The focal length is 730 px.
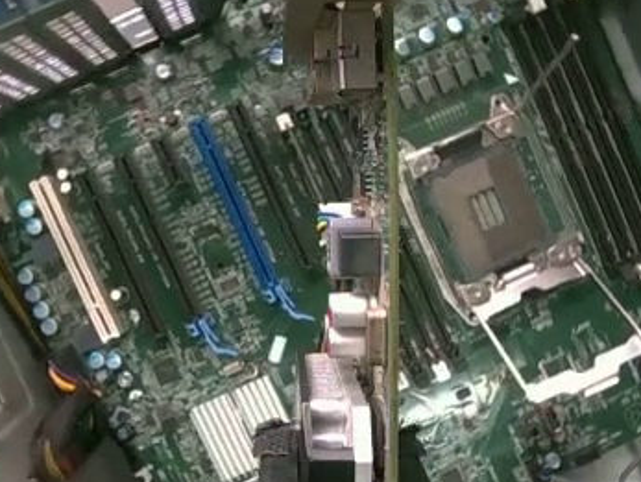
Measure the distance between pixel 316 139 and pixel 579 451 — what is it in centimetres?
21.1

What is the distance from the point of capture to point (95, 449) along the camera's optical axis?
0.32 meters

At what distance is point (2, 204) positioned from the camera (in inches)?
13.71

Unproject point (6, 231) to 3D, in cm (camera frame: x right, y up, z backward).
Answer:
(-15.7, 0.5, -35.7)

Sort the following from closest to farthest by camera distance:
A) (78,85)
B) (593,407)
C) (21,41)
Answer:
(21,41) → (78,85) → (593,407)

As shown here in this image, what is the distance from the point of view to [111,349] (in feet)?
1.18

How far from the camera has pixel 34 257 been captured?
35.7 centimetres

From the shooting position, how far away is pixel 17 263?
0.36 meters

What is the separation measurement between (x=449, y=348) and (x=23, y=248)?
219 millimetres

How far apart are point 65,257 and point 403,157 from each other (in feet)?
0.57

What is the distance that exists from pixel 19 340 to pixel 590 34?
1.059 feet

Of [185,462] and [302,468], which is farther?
[185,462]

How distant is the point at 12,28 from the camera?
253mm

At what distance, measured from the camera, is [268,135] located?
0.36m

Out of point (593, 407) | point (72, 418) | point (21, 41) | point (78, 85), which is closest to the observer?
point (21, 41)

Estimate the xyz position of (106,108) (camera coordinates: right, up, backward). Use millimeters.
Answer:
(-107, 66, -358)

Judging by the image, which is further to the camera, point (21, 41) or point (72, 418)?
point (72, 418)

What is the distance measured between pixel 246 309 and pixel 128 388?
0.236 ft

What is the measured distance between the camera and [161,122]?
0.36 metres

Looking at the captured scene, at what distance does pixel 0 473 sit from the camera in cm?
27.8

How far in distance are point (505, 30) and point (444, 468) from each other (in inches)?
8.84

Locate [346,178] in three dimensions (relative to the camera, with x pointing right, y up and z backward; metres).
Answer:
(0.013, 0.031, -0.364)

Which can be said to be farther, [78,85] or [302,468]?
[78,85]
